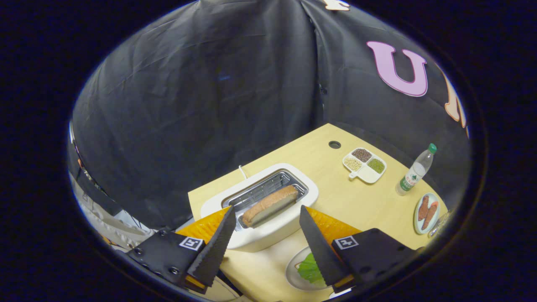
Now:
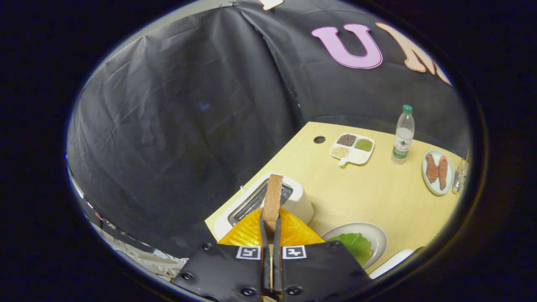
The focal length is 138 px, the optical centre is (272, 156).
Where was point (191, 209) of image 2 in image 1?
[175, 175]
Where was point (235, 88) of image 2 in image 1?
[270, 66]
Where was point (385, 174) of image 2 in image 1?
[385, 199]
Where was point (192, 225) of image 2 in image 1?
[170, 192]
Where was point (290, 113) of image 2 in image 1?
[311, 108]
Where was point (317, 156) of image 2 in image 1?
[329, 160]
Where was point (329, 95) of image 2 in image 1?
[359, 105]
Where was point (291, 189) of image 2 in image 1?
[305, 187]
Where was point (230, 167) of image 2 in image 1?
[232, 144]
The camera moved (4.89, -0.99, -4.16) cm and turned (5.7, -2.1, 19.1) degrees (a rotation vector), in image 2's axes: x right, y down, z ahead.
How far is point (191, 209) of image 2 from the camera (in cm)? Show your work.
In image 1: (175, 175)
Lens distortion: too large to triangulate
Depth ≈ 67.1 cm
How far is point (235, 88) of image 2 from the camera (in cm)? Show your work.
In image 1: (270, 66)
Lens distortion: too large to triangulate
Depth ≈ 63.0 cm
